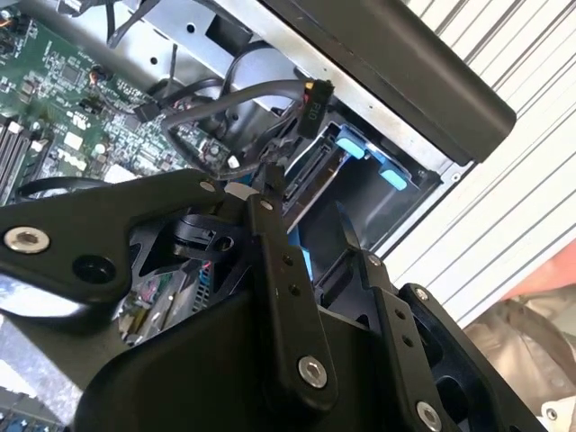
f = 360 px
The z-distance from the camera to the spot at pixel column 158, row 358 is 6.0 centimeters.
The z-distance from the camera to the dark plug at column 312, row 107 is 14.2 centimeters.
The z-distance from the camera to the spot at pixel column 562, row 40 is 31.3 centimeters.
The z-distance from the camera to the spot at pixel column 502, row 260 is 42.1 centimeters.
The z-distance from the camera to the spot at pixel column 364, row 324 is 9.9 centimeters.
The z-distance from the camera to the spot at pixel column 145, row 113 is 28.8 centimeters.
